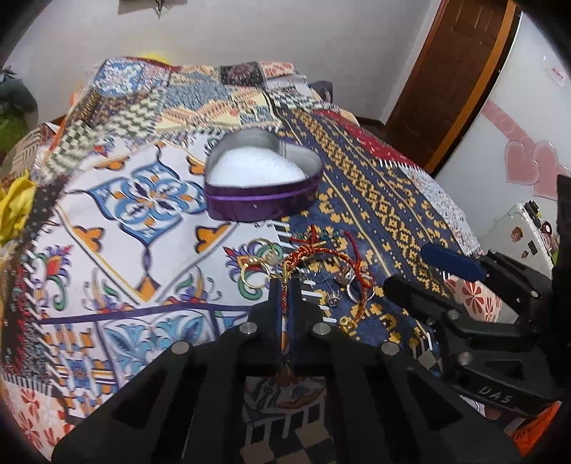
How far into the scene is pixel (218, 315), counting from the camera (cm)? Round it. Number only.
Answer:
11
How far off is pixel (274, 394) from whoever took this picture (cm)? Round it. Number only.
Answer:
9
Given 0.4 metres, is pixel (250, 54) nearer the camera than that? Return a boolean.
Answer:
false
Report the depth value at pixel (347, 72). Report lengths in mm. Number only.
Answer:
1374
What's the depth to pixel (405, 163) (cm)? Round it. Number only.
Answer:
29
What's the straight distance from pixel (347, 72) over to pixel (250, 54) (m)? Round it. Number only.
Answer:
0.79
